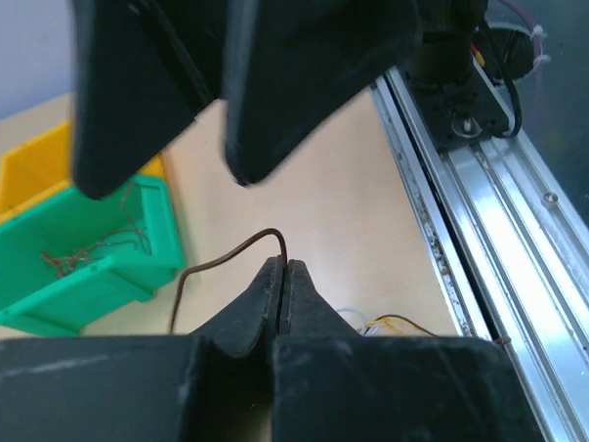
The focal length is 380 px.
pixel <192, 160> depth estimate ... 47.5 centimetres
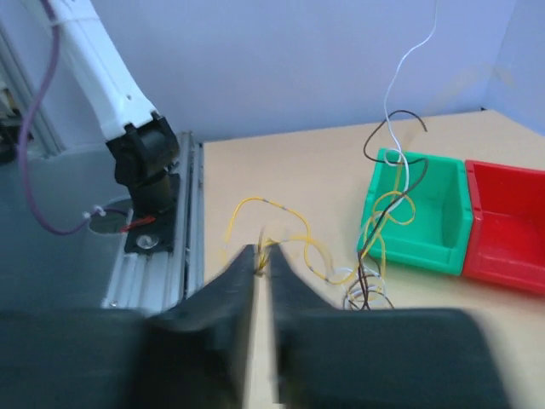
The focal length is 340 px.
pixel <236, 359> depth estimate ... 5.9 centimetres
